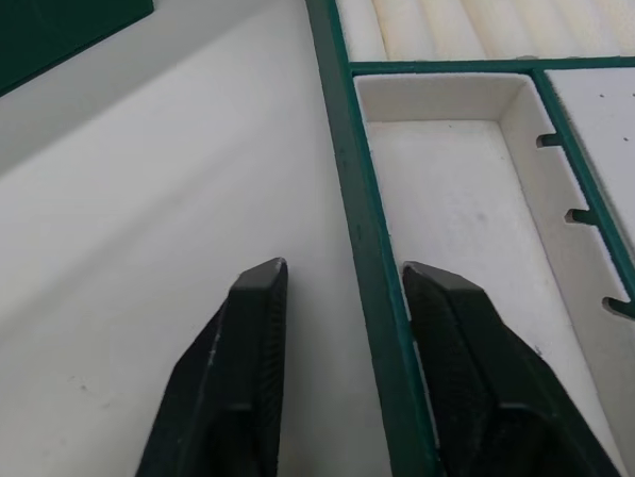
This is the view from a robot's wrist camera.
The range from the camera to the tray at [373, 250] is 0.091 m.
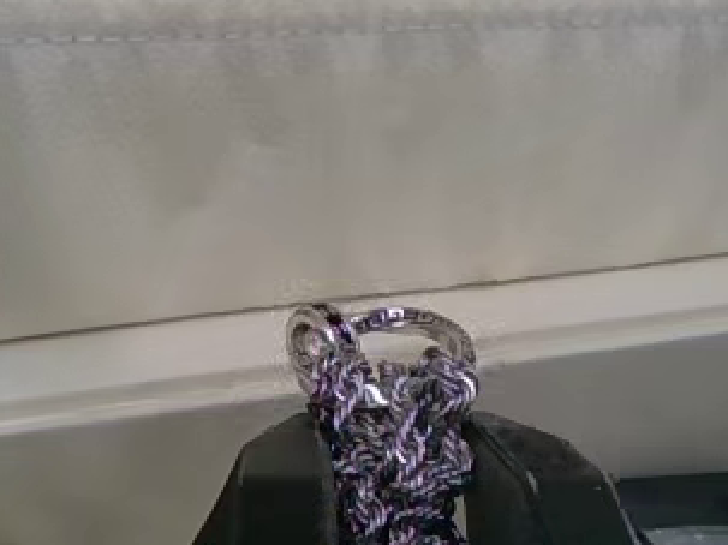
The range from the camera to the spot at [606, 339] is 0.174 m.
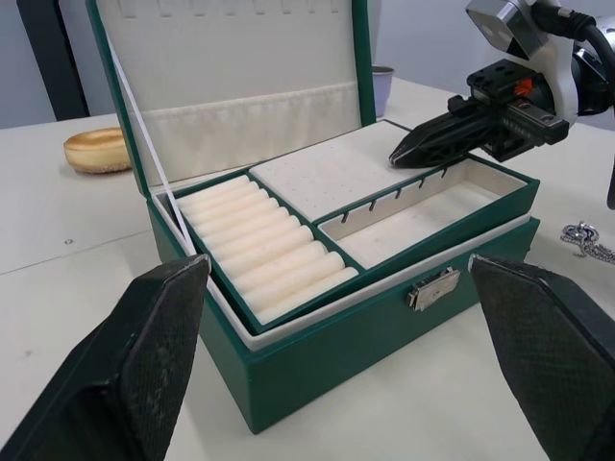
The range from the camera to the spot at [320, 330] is 0.174 m.
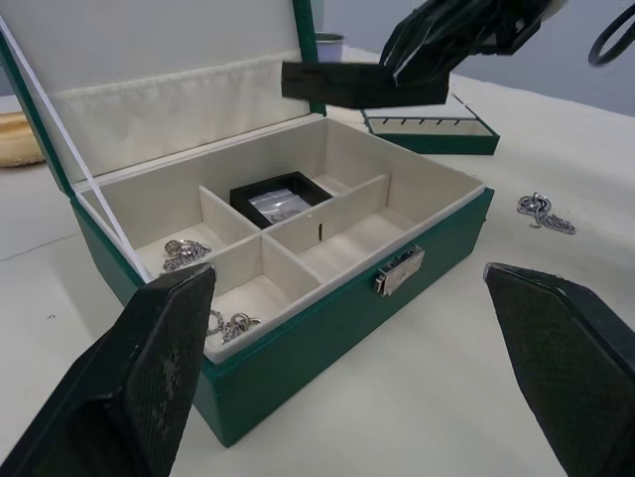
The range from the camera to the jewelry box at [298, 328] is 0.169 m.
